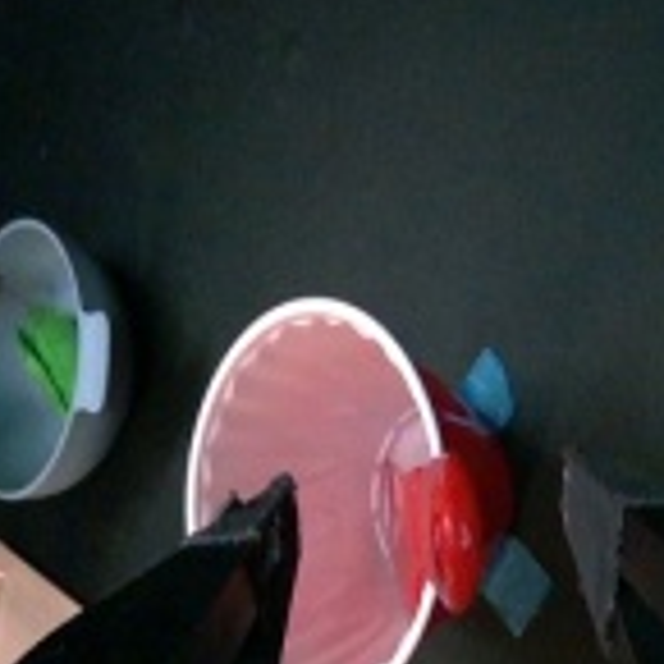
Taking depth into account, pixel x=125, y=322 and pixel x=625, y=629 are 37.4 cm apart.
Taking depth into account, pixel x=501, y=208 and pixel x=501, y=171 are 1.3 cm apart.
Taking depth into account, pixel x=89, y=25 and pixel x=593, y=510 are 52.0 cm apart.
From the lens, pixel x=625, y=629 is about 11.4 cm away.
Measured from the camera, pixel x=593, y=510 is 12.4 cm away.
